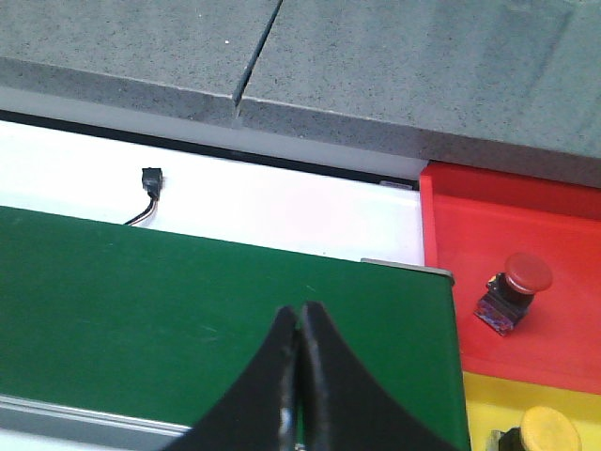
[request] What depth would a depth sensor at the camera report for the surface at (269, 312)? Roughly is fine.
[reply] Approx. 347 millimeters.
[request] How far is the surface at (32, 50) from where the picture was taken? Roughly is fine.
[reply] Approx. 506 millimeters.
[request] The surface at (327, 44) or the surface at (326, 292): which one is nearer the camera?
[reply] The surface at (326, 292).
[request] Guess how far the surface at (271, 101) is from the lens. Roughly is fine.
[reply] Approx. 484 millimeters.
